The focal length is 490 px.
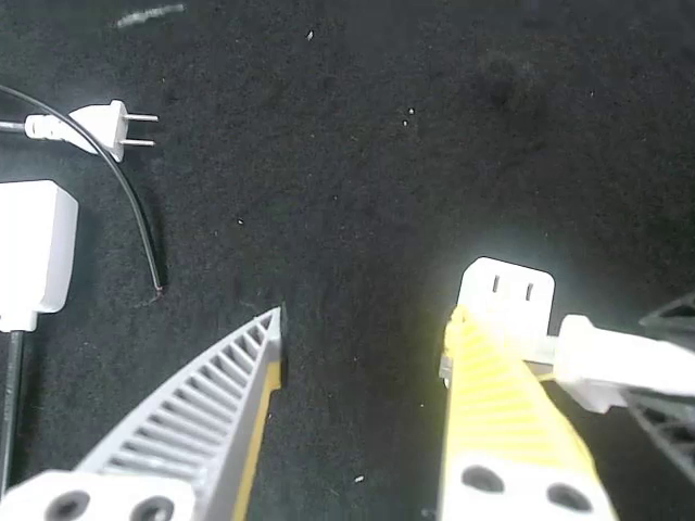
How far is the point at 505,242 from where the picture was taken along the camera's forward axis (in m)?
0.20

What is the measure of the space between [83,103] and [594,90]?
232 millimetres

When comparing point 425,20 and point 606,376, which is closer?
point 606,376

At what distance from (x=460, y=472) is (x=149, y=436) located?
0.05 metres

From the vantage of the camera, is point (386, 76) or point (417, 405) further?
point (386, 76)

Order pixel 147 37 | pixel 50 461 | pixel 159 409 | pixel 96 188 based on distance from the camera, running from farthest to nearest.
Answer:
pixel 147 37 → pixel 96 188 → pixel 50 461 → pixel 159 409

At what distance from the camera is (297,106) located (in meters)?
0.22

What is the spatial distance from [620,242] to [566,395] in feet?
0.22

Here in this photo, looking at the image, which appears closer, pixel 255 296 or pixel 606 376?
pixel 606 376

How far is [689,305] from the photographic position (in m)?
0.09

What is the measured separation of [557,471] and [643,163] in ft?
0.61

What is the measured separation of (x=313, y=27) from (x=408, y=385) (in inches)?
6.75

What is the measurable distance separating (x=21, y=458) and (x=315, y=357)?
4.31 inches

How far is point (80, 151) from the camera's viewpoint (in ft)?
0.70

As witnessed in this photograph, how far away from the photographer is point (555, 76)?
228 millimetres

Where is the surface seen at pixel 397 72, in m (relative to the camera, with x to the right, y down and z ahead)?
(0.029, -0.084, 0.230)

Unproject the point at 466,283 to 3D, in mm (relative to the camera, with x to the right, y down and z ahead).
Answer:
(48, 11, 182)

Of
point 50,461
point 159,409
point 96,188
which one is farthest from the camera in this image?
point 96,188

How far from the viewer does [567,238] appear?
20.1 cm

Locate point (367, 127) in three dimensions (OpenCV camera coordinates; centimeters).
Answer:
(1.4, -5.6, 22.0)

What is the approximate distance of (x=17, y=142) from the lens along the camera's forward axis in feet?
0.71

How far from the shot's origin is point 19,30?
24.0 centimetres

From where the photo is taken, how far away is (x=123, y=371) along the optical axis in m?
0.18
